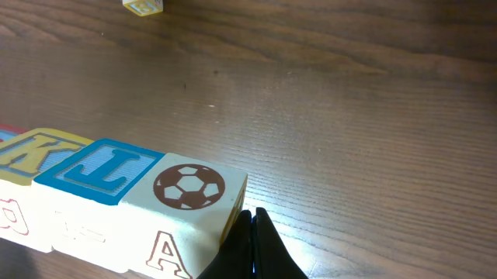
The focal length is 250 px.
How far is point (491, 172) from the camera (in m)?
0.205
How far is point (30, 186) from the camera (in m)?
0.079
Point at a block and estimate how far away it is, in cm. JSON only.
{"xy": [81, 188], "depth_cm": 8.0}
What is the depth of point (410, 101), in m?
0.218
